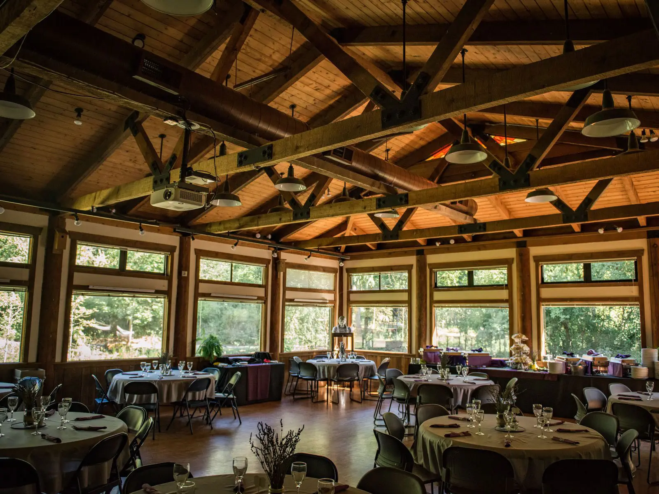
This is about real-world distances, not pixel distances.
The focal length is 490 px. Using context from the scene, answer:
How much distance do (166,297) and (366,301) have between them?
20.5 feet

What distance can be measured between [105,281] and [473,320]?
347 inches

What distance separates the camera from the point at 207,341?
10.7 meters

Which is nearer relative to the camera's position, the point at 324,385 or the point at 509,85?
the point at 509,85

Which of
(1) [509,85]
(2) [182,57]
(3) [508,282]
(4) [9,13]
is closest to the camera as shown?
(4) [9,13]

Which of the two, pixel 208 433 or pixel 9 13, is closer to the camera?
pixel 9 13

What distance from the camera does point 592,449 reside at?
4125 mm

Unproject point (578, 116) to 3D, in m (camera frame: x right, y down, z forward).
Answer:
(3.43, -1.80, 6.73)

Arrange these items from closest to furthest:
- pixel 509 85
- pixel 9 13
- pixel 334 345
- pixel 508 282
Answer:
pixel 9 13 < pixel 509 85 < pixel 508 282 < pixel 334 345

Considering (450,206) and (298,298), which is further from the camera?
(298,298)

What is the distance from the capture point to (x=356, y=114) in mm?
9172

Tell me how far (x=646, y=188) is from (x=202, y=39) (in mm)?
8736

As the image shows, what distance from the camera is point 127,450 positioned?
438 cm

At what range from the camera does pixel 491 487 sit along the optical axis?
379cm

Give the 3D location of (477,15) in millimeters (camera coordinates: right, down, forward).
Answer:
(1218, -1909, 4012)

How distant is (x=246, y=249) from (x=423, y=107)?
907 cm

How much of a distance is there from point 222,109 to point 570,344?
978 cm

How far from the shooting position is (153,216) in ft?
34.3

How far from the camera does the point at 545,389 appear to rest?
9680 mm

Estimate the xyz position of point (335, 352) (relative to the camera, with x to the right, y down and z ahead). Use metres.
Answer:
(0.16, 2.78, 12.83)

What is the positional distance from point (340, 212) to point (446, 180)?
2.84m

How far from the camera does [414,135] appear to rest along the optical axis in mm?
9734

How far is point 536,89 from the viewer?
355cm
